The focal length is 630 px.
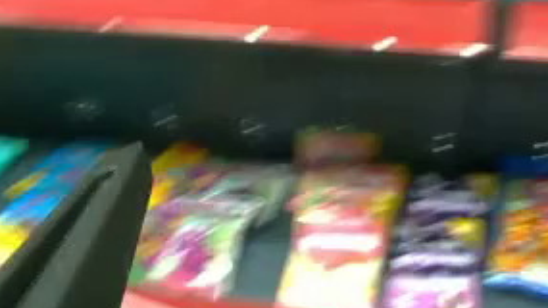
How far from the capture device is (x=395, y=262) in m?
0.74

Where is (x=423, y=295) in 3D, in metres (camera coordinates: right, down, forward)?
(0.175, 0.162, 0.696)

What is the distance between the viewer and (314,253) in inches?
29.71

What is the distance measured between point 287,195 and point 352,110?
0.15 metres

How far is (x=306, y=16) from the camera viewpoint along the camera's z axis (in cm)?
46.0

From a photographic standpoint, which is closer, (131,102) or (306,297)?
(306,297)

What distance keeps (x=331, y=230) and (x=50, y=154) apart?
462 mm

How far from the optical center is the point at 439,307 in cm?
68.1

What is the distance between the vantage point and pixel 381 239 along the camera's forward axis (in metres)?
0.75

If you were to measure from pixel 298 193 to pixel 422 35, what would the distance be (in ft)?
1.40

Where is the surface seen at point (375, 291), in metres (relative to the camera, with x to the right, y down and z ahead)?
(0.122, 0.161, 0.717)

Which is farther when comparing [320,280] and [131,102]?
[131,102]

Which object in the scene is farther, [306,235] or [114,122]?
[114,122]

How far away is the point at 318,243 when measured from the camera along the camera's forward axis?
76.0 cm

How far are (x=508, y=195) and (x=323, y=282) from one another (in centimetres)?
26.6

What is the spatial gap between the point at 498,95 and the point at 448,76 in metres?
0.07

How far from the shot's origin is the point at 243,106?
91.2cm

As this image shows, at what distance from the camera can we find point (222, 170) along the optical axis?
0.92 metres

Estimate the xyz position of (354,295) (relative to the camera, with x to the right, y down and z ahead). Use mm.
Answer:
(97, 164, 716)

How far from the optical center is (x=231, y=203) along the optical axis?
820mm

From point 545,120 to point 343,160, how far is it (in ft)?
0.94
